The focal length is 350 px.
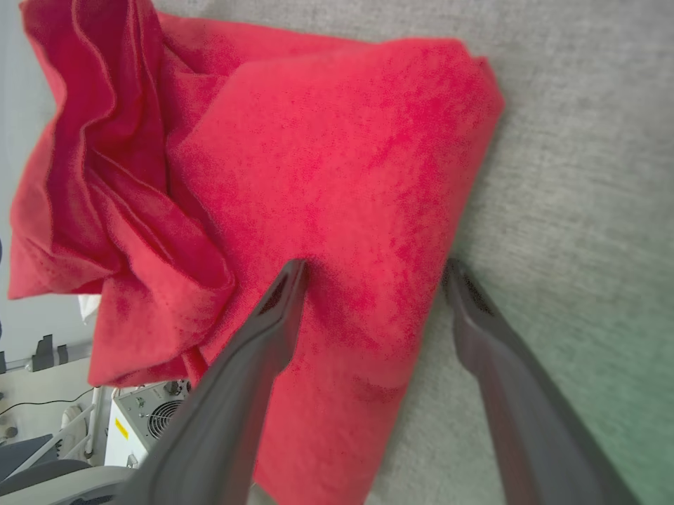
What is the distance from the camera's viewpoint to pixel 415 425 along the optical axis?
11.5 centimetres

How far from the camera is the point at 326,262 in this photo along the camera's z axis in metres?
0.112

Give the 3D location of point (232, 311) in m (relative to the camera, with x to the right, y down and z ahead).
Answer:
(-0.041, 0.023, 0.139)

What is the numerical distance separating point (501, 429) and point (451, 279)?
1.50 inches

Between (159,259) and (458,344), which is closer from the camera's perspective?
(458,344)

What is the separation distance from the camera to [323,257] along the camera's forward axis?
0.371 ft

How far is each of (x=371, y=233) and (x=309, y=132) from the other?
3.8cm

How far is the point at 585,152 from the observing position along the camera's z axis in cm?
7.4

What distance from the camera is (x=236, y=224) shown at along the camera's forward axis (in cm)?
13.3

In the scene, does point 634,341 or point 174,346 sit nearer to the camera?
point 634,341

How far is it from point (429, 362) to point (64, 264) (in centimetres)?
12.9

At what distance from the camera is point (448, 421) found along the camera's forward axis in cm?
10.6

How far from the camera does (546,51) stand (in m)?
0.076

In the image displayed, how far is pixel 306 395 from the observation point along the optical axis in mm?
127

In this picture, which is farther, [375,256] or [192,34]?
[192,34]

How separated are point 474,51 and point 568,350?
81 mm

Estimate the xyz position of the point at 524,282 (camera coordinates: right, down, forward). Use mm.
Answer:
(49, 8, 86)
